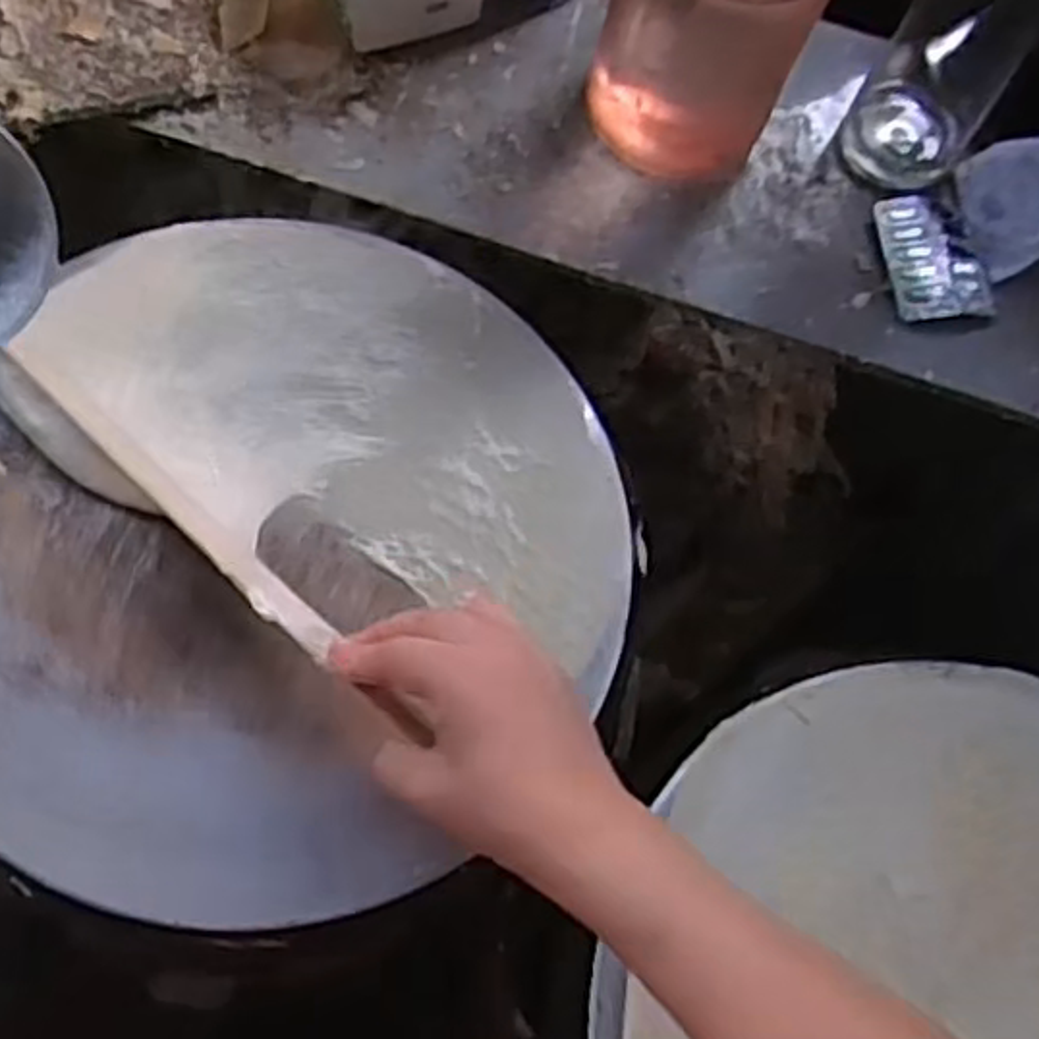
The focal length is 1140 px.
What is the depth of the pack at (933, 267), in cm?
64.3
